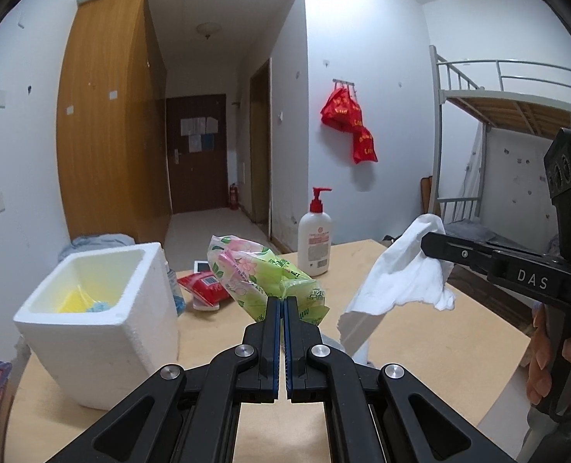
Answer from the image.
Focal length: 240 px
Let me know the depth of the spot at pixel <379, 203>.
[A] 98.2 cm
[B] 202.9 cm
[B]
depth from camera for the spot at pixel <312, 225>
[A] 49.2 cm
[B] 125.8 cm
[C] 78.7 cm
[A]
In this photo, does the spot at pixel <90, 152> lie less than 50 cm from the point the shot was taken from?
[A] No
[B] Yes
[A]
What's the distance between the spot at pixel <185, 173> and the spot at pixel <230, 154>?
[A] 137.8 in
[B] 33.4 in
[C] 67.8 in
[B]
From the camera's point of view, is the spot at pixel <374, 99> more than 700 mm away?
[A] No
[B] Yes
[B]
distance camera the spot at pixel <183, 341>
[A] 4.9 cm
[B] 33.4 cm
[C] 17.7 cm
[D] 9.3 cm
[B]
